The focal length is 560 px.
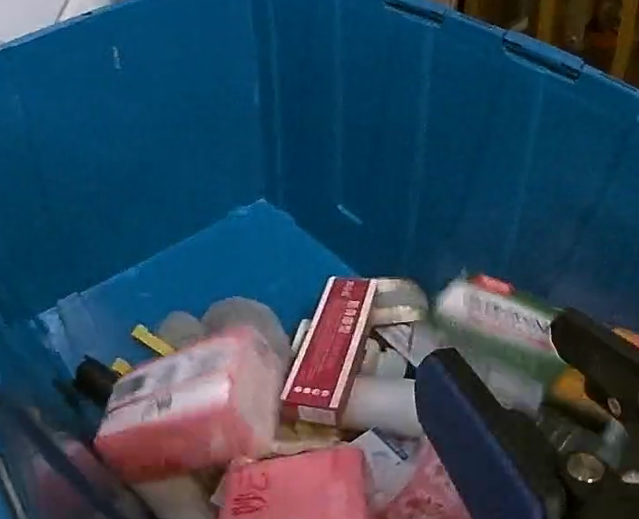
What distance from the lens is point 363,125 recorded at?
1.634ft

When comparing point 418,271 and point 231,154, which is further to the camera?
point 231,154

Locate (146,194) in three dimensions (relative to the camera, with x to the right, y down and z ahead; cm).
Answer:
(-18.7, -7.0, 58.4)

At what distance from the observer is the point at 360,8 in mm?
430

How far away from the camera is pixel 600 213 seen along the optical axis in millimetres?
340

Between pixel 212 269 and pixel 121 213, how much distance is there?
12.3cm

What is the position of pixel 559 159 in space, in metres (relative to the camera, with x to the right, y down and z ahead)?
(0.165, -0.061, 0.350)

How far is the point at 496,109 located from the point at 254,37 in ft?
0.988

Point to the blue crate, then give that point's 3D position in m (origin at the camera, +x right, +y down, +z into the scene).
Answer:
(104,123), at (-0.207, -0.132, 0.504)

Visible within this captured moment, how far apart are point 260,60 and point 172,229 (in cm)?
21.9

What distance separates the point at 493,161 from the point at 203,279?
0.352 m

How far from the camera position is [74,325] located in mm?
565

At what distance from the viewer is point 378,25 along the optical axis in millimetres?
424

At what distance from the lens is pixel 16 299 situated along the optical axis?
0.534 metres

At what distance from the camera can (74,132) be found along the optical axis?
1.598ft

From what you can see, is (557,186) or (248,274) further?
(248,274)

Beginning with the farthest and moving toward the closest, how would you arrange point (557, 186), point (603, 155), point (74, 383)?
1. point (74, 383)
2. point (557, 186)
3. point (603, 155)

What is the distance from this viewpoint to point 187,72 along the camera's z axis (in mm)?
536
